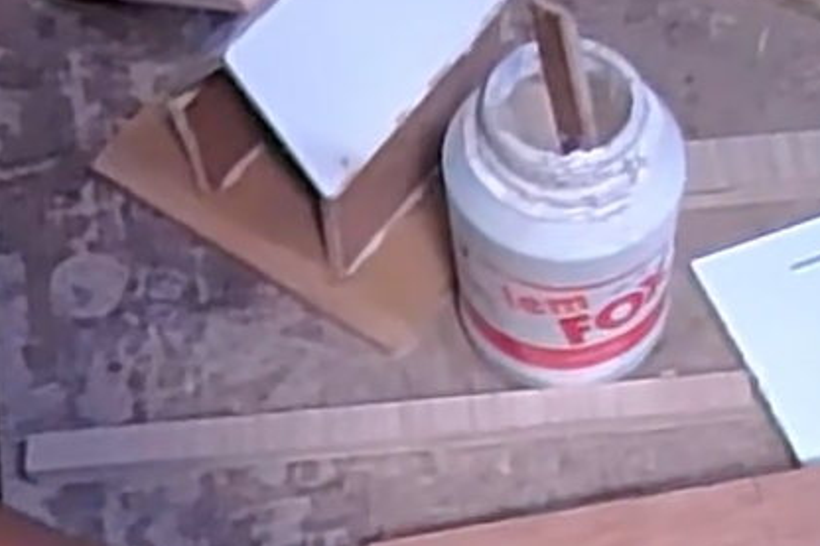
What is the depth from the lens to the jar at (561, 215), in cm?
61.1
